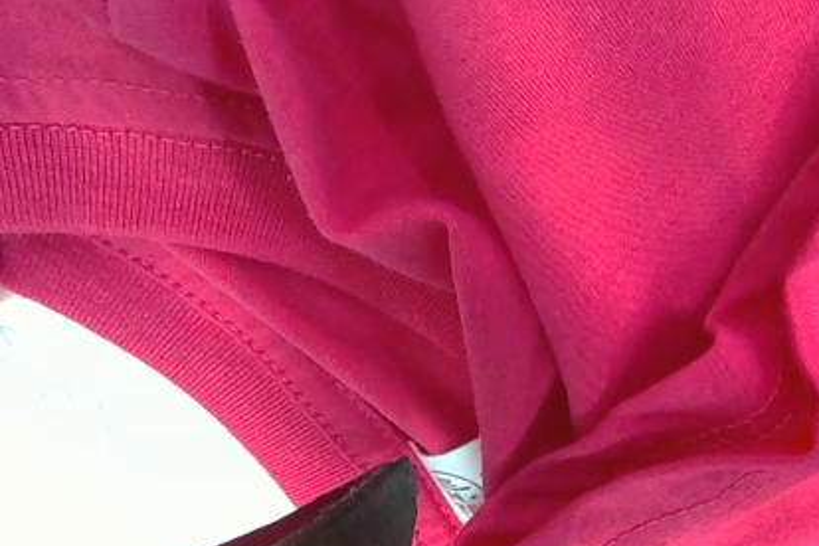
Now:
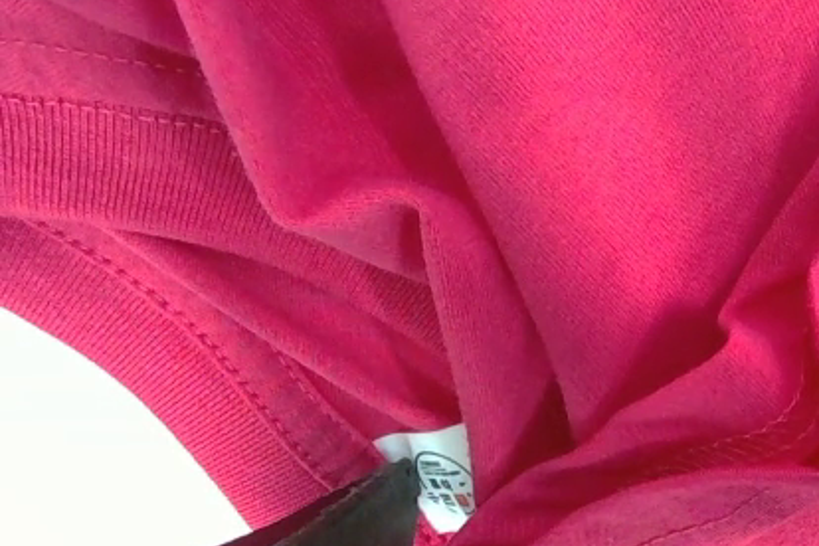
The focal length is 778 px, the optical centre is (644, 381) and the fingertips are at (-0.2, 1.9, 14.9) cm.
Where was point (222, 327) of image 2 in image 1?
[266, 333]
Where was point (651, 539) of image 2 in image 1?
[646, 521]
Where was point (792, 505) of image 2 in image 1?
[770, 490]
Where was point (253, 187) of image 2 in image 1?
[303, 205]
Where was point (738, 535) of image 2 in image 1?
[723, 517]
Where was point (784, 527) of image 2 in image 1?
[762, 511]
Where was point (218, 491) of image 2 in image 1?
[269, 477]
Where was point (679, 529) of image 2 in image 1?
[671, 512]
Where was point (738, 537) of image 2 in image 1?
[723, 519]
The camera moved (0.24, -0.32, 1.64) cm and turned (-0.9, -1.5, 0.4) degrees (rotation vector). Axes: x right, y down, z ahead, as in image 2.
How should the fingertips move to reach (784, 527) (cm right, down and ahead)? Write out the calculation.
In image 1: (762, 511)
Lens distortion: small
Without the rotation = (762, 511) rotated by (0.9, 1.5, -0.4) degrees = (783, 498)
Disparity in y = 498 - 527 = -29 px
Pixels from centre = 498 - 381 = 117 px
Depth = (focal length · move down - pixels from centre · move ahead) / disparity = (778 · (-0.32) - 117 · 1.64) / (-29) = (-248.96 - 191.88) / (-29) = -440.84 / (-29) = 15.2 cm
Right of the camera = (x - centre x) · depth / focal length = (784 - 644) · 15.2 / 778 = 2.7 cm
Down from the camera = (y - centre y) · depth / focal length = (527 - 381) · 15.2 / 778 = 2.9 cm
Offset = (right, down, depth) - fingertips = (2.7, 2.9, 15.2) - (-0.2, 1.9, 14.9) = (2.9, 1.0, 0.3) cm
Between the fingers? maybe
